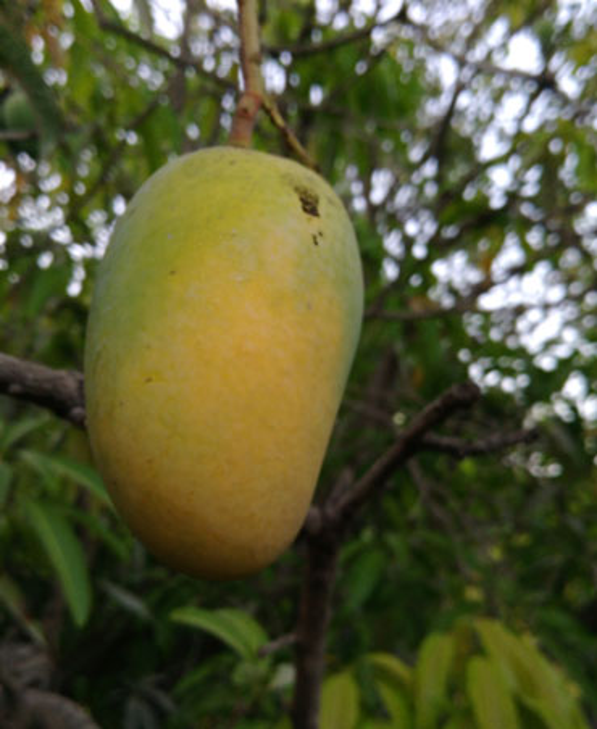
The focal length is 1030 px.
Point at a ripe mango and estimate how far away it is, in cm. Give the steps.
Pixel: (221, 357)
Edges: (196, 573), (247, 150)
Size in the image = sqrt((247 - 196)^2 + (573 - 150)^2) = 426 px
Physical size: about 12.7 cm
Depth = focal length * physical size / size in the image = 1030 * 12.7 / 426 = 30.7 cm
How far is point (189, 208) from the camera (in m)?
0.33
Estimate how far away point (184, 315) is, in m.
0.30
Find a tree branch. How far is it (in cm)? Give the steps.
Pixel: (399, 452)
Edges: (325, 524), (471, 383)
Size in the image = sqrt((471 - 325)^2 + (524 - 383)^2) = 203 px
Physical size: about 7.1 cm
Depth = focal length * physical size / size in the image = 1030 * 7.1 / 203 = 36.0 cm
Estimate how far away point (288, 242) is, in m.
0.32
